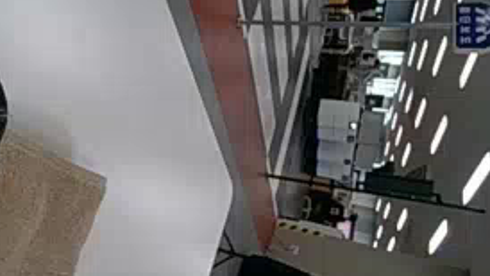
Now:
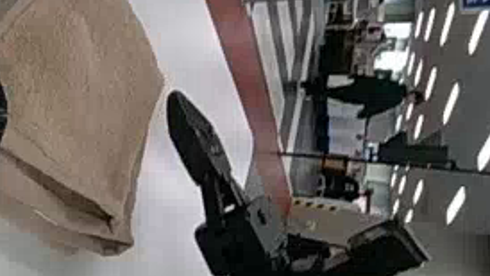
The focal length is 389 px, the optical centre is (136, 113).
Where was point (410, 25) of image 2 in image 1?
[403, 54]
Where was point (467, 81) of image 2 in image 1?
[455, 115]
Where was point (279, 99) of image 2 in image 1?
[270, 122]
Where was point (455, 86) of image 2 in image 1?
[443, 119]
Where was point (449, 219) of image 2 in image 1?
[431, 250]
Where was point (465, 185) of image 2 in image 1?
[449, 218]
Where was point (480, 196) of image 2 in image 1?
[462, 231]
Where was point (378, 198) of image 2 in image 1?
[362, 222]
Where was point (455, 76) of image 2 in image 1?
[443, 109]
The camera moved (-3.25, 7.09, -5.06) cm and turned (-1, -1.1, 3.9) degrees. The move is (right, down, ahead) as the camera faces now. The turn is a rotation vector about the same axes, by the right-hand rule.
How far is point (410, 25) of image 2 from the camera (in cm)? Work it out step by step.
Match in image 1: (403, 54)
Lens distortion: small
With the camera's turn undone = (403, 54) rotated by (1, 1.1, -3.9) degrees = (410, 28)
Disparity in y = 28 - 25 = 3 px, too small to triangulate
Estimated depth: about 748.8 cm
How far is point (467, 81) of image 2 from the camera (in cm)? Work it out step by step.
Match in image 1: (455, 115)
Lens distortion: too large to triangulate
Estimated depth: about 571.2 cm
